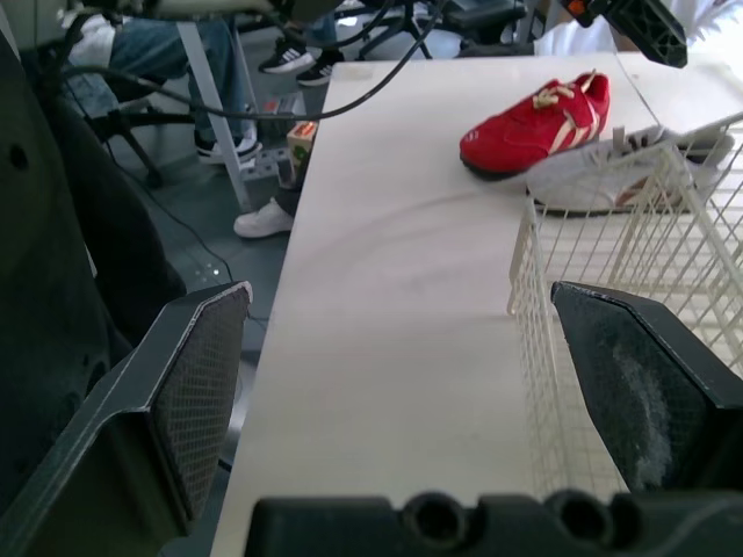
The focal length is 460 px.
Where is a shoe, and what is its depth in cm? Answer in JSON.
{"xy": [563, 116], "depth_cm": 42.2}
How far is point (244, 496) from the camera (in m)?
0.272
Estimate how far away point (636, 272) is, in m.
0.295
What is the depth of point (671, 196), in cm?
24.4
